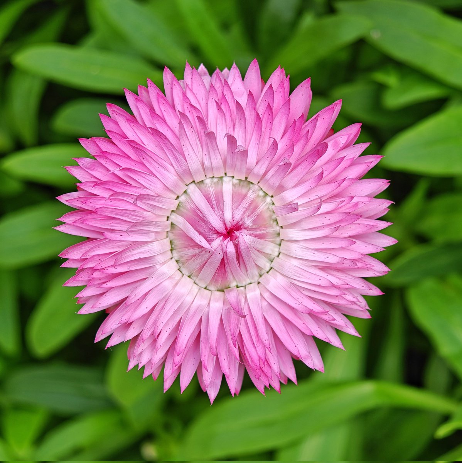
how far away is the green leaf @ column 294, row 415 from the camera in this shot
[cm]
Answer:
18.2cm
Depth-wise, which is further back, point column 202, row 107 or point column 410, row 58?
Answer:
point column 410, row 58
what is distance of the inner petal ring @ column 224, row 232 to the camera
[cm]
Answer:
13.1cm
What's the distance to the pink flower @ column 225, row 229 from the camera position in cm?
Answer:
13.1cm
What distance is point column 410, row 334 from the camera at in cm?
Answer:
21.0cm
Less than 48cm between the lens and point column 342, row 369?
Answer:
yes
Can you measure the green leaf @ column 294, row 415 to the inner petal ring @ column 224, row 232 in cm?
Answer:
6.9cm
